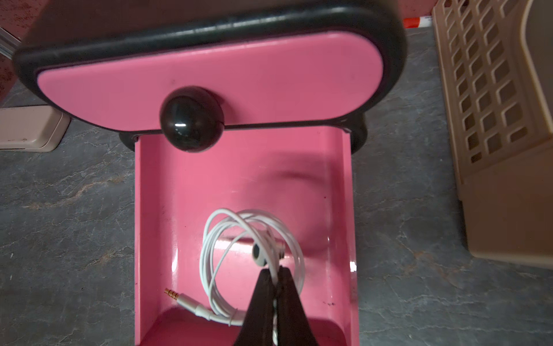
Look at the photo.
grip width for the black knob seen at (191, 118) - 29 millimeters
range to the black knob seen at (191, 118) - 89 millimeters
